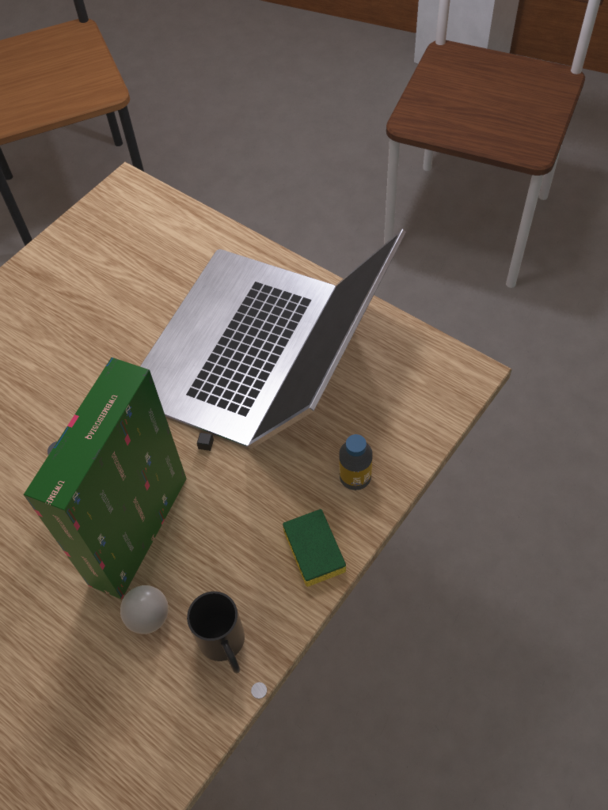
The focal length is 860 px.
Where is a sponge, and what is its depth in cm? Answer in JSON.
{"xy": [314, 547], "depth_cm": 125.4}
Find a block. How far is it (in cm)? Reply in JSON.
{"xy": [205, 441], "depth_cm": 136.7}
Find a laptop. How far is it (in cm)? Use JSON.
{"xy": [258, 344], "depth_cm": 147.4}
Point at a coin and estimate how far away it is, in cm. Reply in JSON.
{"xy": [259, 690], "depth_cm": 117.6}
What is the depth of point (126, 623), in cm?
119.0
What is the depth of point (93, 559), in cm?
112.9
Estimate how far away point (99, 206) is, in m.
1.684
